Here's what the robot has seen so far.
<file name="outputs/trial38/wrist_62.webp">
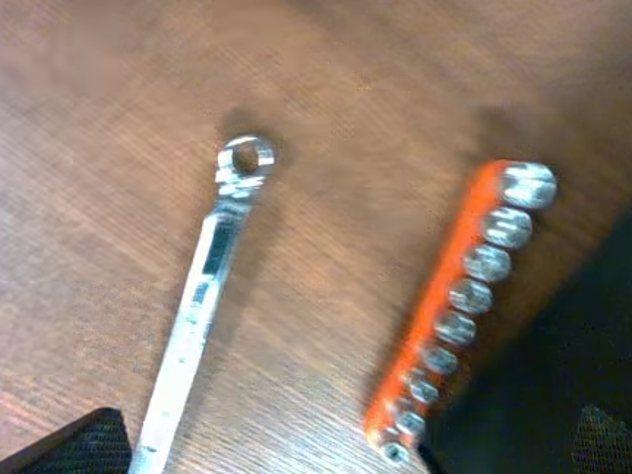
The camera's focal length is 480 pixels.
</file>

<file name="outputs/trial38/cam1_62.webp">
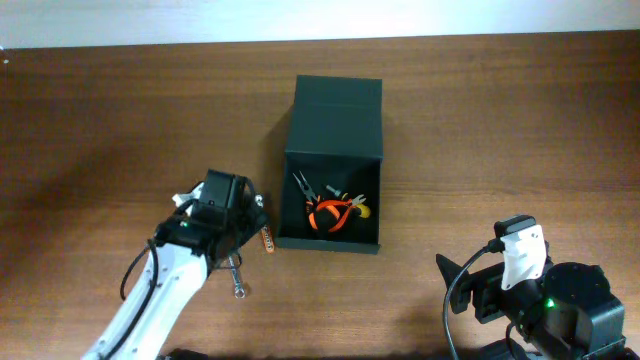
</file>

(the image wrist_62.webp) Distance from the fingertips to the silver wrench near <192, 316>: 0.084 metres.
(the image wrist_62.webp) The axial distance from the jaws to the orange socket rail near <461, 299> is 0.076 metres.
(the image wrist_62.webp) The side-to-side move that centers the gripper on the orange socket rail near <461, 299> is 0.039 metres to the right.
